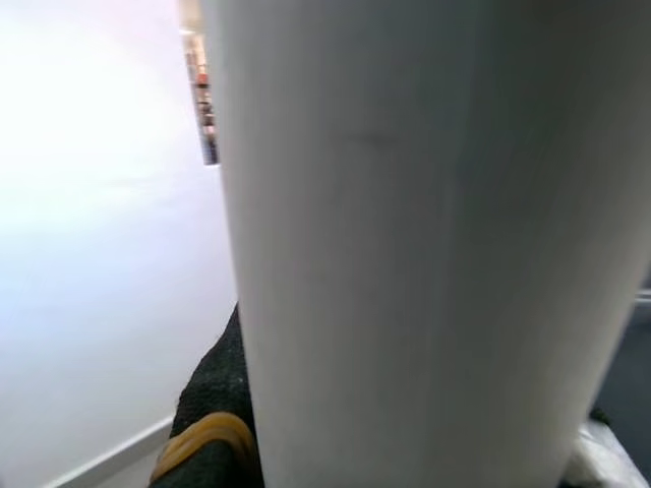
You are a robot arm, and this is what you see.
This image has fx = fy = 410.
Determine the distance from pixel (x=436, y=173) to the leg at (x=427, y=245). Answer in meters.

Estimated: 0.008m.

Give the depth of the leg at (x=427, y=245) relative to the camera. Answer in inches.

The camera is 1.7in from the leg at (x=427, y=245).

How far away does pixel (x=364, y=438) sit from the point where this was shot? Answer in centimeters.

5.5cm, roughly.

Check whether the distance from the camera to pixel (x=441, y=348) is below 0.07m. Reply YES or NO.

YES

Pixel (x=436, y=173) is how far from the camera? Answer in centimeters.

Somewhere near 4.0cm.

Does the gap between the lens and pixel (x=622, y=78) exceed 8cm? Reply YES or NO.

NO

